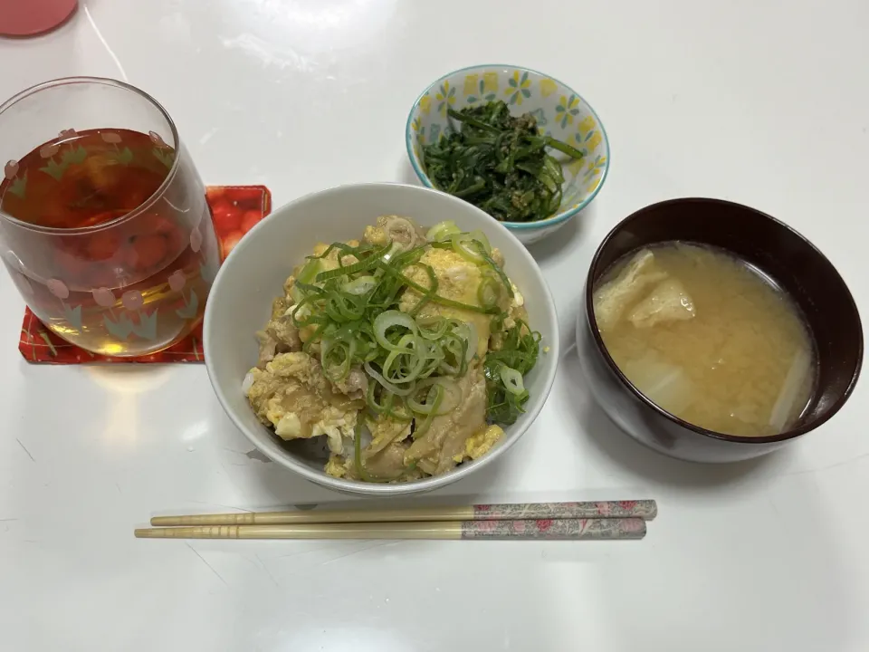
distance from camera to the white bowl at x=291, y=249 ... 0.330 m.
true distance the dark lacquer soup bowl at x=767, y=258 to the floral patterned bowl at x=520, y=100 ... 0.146 m.
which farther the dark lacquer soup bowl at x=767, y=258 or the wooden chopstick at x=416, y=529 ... The dark lacquer soup bowl.
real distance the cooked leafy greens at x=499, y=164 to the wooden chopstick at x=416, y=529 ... 0.185 m.
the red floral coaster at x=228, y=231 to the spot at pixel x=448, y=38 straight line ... 0.183 m.
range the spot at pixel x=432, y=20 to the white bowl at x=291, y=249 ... 0.211 m.
